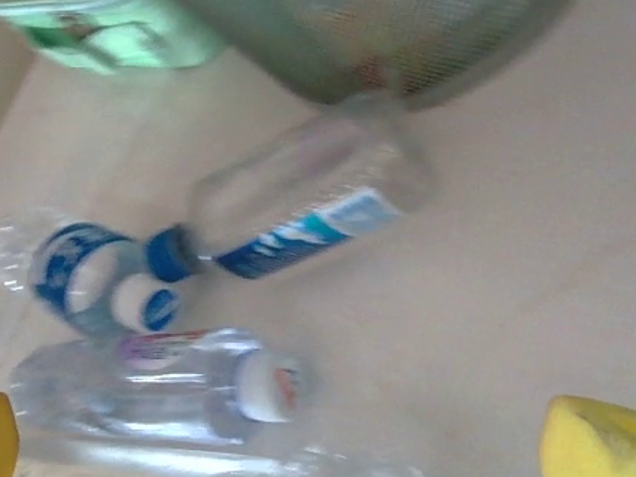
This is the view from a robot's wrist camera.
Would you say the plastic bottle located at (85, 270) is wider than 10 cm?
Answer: no
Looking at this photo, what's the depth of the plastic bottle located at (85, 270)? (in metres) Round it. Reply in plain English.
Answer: The plastic bottle located at (85, 270) has a depth from the camera of 0.33 m.
